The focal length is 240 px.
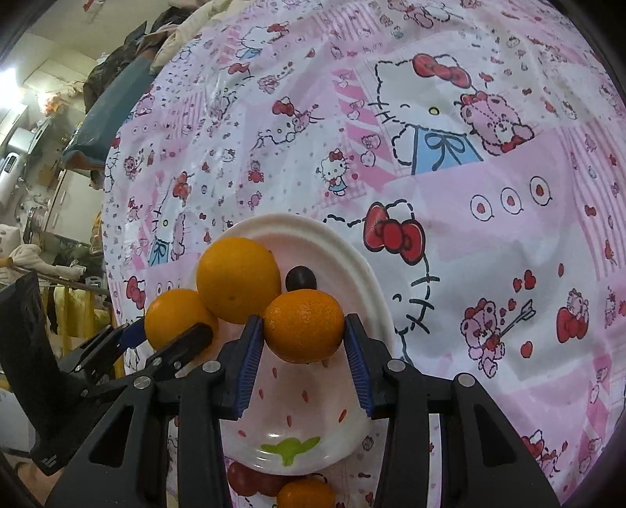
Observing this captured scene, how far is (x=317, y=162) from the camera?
0.600ft

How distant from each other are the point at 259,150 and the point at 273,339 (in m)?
0.179

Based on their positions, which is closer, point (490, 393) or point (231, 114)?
point (490, 393)

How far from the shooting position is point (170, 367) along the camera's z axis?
119mm

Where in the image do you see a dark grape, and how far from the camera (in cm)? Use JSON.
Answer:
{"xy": [300, 278], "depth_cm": 16.5}

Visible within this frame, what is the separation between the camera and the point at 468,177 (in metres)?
0.117

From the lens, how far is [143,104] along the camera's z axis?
337mm

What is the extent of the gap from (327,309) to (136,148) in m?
0.477

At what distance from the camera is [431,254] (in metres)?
0.123

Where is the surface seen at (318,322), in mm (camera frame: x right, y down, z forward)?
(7, 28, 107)

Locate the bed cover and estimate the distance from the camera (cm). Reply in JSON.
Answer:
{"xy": [470, 156], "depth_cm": 11.7}

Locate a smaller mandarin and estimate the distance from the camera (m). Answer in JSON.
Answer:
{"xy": [303, 330], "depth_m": 0.106}

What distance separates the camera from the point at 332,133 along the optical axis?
0.181 m

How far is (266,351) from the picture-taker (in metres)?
0.181

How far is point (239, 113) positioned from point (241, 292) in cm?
21.9

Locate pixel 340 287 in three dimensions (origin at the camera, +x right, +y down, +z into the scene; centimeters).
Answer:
(2.3, 1.8, 15.3)

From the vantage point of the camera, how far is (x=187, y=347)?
13.6cm

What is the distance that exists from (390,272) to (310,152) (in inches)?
4.72

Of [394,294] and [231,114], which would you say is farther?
[231,114]

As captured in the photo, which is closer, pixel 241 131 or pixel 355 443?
pixel 355 443
